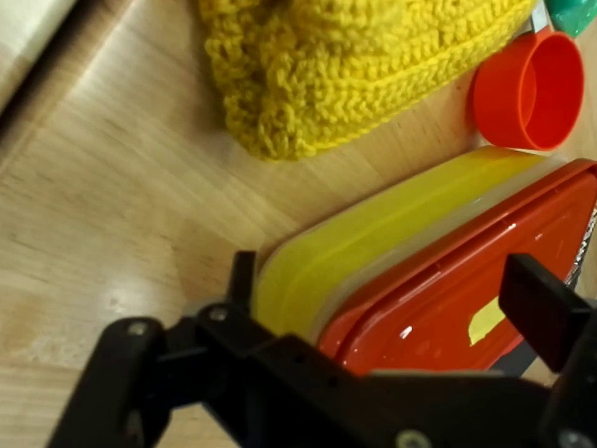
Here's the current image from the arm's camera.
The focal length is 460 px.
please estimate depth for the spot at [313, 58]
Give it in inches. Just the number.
6.1
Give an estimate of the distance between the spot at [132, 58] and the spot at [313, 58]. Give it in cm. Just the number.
6.6
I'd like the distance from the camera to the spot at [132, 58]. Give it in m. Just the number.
0.165
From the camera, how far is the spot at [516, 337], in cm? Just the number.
29.9
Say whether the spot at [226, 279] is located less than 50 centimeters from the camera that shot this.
yep
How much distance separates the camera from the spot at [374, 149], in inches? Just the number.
10.6
